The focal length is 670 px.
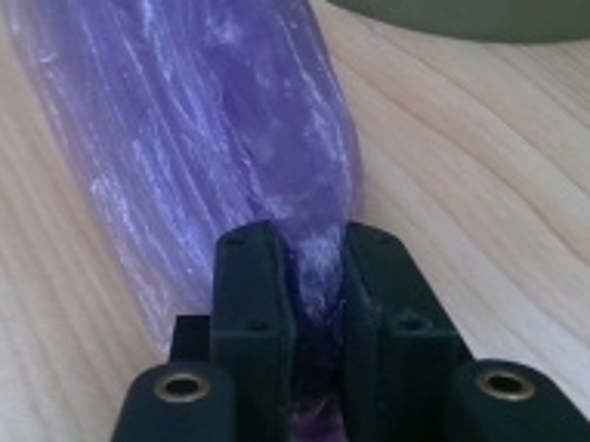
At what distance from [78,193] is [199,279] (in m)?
0.039

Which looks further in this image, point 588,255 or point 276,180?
point 588,255

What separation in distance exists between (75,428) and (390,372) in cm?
6.1

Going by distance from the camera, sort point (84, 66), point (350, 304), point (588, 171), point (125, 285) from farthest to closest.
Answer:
point (588, 171), point (84, 66), point (125, 285), point (350, 304)

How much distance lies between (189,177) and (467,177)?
6.6cm

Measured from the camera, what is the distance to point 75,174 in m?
0.126

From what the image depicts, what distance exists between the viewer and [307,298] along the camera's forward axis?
3.64 inches

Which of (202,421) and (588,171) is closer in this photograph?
(202,421)

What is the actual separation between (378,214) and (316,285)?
0.048 meters

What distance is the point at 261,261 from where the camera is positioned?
8.5cm

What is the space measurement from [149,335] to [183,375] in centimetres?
4.2

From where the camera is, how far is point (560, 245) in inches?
5.49

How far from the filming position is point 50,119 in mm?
133

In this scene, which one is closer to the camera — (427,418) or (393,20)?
(427,418)

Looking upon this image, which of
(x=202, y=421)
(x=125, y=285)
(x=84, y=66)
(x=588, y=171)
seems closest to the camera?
(x=202, y=421)

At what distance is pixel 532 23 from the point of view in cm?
16.3

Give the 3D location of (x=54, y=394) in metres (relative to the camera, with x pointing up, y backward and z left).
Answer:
(-0.029, -0.111, 0.041)

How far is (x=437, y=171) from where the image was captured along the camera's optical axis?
146 millimetres

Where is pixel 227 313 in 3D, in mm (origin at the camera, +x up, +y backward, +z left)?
(-10, -75, 8)

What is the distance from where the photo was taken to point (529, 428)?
6.2 centimetres

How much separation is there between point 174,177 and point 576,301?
0.265 feet

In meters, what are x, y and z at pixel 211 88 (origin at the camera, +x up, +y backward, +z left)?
(0.023, -0.116, 0.015)

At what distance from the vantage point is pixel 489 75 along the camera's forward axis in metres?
0.163
